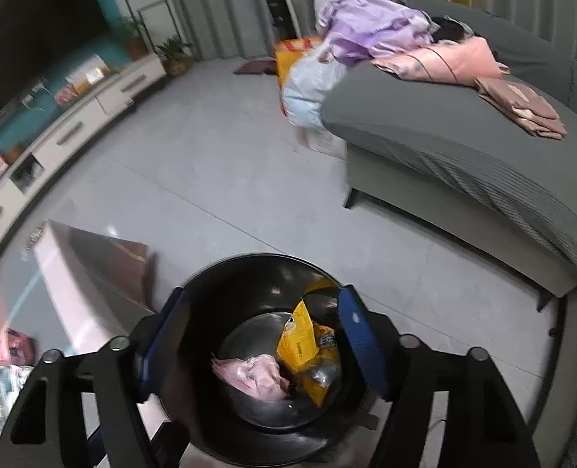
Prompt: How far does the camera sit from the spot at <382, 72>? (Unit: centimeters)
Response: 52.5 centimeters.

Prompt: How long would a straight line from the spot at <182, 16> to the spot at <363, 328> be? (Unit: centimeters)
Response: Straight line: 274.6 centimeters.

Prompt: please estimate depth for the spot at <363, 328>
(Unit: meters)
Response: The camera is 0.094 meters from the spot at <363, 328>.

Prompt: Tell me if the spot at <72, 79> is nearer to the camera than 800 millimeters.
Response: No.

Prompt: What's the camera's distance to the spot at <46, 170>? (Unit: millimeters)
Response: The camera is 1158 millimeters from the spot at <46, 170>.

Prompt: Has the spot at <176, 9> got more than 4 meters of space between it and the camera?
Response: No.

